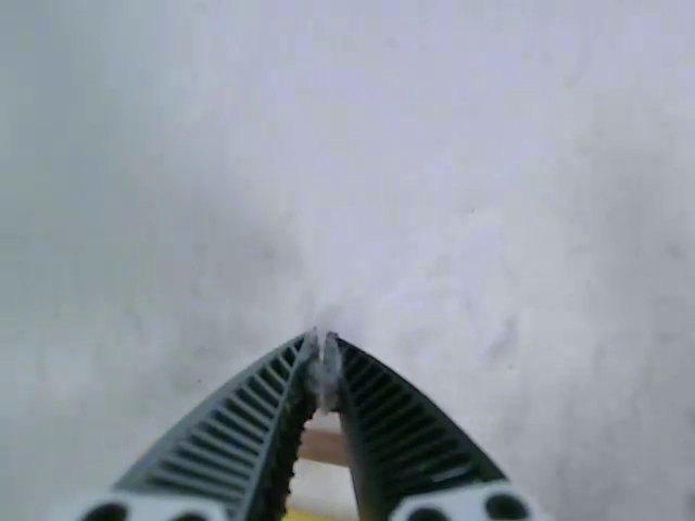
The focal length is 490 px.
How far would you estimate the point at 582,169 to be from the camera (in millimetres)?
162

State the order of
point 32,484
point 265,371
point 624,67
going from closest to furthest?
point 265,371 → point 32,484 → point 624,67

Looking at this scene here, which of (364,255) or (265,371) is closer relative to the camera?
(265,371)

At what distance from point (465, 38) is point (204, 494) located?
14.9cm

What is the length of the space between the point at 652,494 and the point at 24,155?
22.5cm

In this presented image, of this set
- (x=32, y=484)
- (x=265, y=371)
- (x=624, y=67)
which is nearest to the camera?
(x=265, y=371)

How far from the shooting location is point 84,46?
0.490 feet

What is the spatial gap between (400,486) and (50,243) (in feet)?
0.41

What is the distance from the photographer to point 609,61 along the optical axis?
0.539 ft

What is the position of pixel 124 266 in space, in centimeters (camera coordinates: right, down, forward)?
(-6.7, 0.1, 14.8)

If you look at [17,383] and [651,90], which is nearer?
[17,383]

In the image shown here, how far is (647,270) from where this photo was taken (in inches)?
6.41

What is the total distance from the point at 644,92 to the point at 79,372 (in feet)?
0.66

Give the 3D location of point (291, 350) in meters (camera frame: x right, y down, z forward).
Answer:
(-0.013, 0.021, 0.115)

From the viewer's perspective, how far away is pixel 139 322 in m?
0.15

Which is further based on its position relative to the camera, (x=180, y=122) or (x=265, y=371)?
(x=180, y=122)

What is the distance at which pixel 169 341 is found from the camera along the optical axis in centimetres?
14.8

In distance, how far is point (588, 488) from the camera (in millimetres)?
159

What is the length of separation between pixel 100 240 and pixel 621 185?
0.547 ft

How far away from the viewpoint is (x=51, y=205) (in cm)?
14.7

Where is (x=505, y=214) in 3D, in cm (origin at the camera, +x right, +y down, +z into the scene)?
(5.1, -1.5, 15.9)

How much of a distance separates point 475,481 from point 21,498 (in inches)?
5.38

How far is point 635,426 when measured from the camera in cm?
16.1
